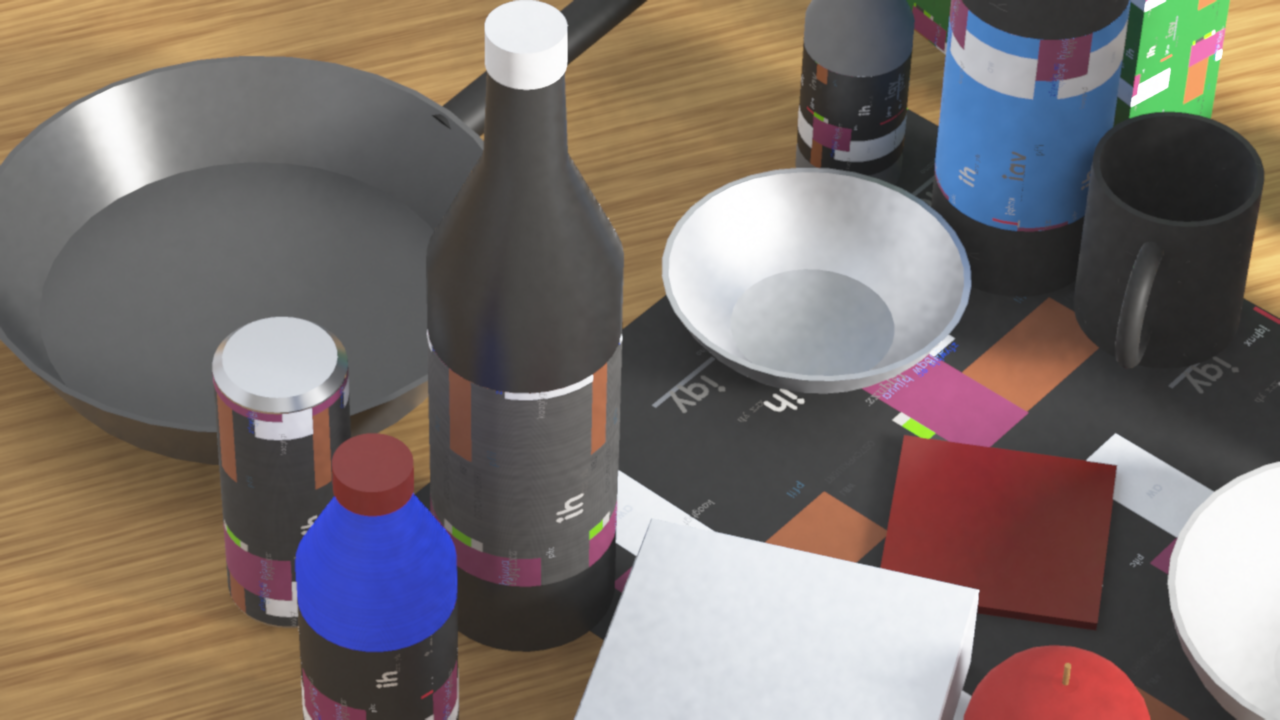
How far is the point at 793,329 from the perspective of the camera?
5.893 ft

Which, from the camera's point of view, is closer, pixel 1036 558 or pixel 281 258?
pixel 1036 558

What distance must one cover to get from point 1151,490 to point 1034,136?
0.160 metres

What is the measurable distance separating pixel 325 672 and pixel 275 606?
119 millimetres

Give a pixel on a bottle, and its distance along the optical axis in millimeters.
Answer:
(526, 359), 1546 millimeters

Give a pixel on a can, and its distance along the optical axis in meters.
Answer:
[276, 453], 1.593 meters

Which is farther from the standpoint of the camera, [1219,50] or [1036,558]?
[1219,50]

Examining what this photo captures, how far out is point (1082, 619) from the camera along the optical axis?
5.504ft

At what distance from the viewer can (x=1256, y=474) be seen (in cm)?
167.7

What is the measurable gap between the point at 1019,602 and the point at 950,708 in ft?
0.270

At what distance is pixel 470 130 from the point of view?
1824 millimetres

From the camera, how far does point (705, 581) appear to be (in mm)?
1633

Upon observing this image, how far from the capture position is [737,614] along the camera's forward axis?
162.0 centimetres

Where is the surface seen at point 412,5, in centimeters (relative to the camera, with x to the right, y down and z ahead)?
(-10.9, -17.0, 195.5)

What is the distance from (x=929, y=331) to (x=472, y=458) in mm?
271

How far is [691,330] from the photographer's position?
1747mm

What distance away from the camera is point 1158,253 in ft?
5.690

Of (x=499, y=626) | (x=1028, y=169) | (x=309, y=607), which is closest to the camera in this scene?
(x=309, y=607)

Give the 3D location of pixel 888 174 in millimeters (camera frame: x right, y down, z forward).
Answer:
(113, -85, 1860)
